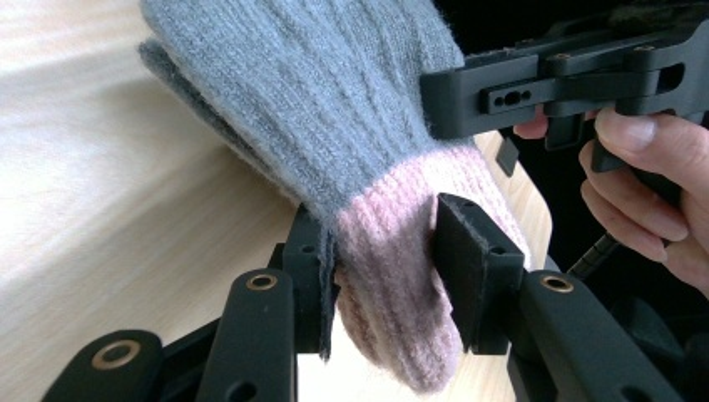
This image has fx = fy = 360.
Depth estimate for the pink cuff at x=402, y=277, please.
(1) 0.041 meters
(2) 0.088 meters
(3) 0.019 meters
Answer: 2
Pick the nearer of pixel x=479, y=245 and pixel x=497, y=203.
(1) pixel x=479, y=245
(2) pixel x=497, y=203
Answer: 1
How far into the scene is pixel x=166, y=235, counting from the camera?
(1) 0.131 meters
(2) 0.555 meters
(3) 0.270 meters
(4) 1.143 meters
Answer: 1
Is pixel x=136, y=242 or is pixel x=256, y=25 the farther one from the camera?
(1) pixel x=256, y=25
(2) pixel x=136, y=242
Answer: 2
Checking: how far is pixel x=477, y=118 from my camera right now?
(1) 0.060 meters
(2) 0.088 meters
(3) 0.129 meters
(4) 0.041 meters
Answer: 3
